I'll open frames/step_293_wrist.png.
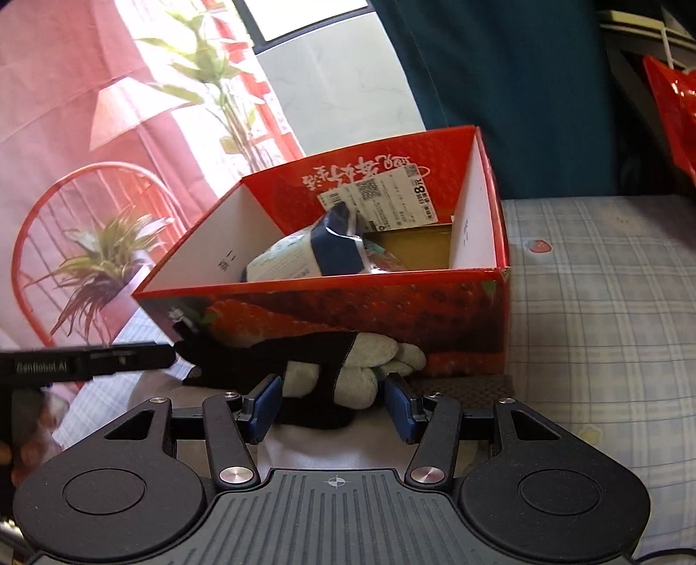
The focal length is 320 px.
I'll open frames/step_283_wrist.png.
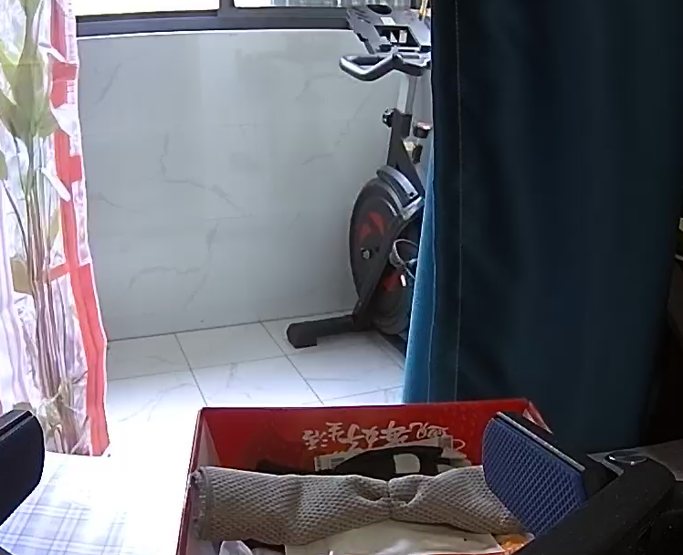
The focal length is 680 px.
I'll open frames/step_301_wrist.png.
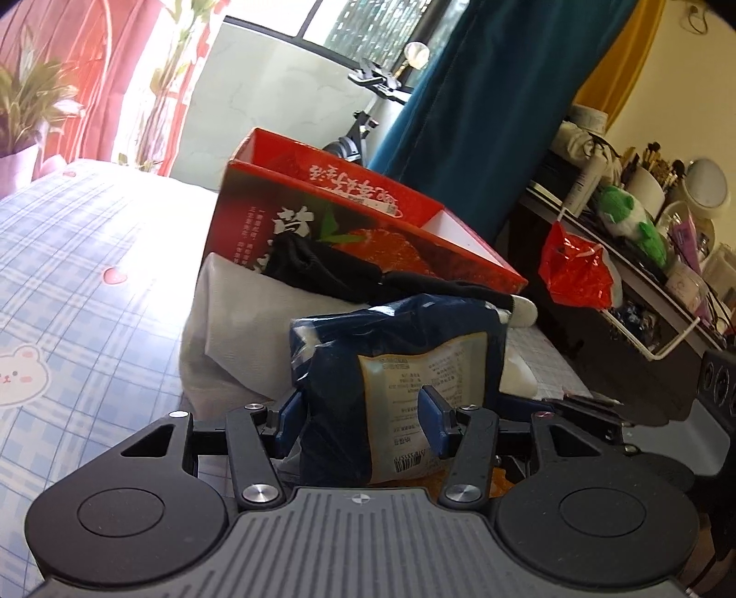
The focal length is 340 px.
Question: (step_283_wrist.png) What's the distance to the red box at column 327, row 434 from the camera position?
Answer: 60.8 centimeters

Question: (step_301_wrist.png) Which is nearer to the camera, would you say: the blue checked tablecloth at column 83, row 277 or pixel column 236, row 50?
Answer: The blue checked tablecloth at column 83, row 277

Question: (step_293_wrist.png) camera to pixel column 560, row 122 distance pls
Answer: 28.5 centimeters

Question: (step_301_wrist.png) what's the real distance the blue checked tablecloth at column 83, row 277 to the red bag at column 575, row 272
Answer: 67.5 centimeters

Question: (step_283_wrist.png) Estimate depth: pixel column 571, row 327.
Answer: 71.9 centimeters

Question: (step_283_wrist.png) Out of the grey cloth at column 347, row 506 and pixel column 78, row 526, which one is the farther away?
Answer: Pixel column 78, row 526

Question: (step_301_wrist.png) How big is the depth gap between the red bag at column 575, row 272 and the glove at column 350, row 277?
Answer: 28.8 centimeters

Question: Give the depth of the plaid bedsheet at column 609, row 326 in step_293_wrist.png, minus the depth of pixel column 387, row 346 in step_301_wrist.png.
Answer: 3.7 centimeters

